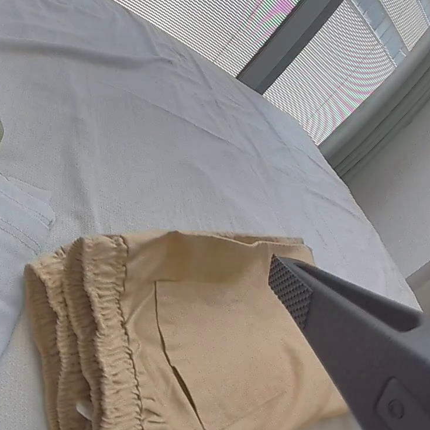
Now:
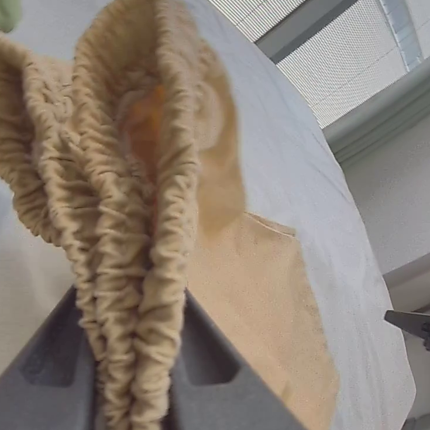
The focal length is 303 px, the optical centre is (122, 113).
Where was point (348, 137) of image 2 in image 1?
[349, 145]
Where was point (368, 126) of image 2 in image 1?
[367, 128]
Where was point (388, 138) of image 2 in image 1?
[389, 136]
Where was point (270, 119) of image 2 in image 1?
[265, 154]
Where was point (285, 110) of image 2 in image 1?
[280, 137]
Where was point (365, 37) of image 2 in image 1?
[346, 43]
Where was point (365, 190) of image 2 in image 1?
[377, 191]
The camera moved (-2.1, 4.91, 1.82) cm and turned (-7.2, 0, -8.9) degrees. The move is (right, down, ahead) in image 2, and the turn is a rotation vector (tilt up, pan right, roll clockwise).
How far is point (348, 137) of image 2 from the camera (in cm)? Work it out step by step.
Same point in image 1: (349, 145)
Lens distortion: too large to triangulate
Estimated depth ≈ 158.3 cm
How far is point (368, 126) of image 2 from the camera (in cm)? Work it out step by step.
Same point in image 1: (367, 128)
Lens distortion: too large to triangulate
Estimated depth ≈ 151.8 cm
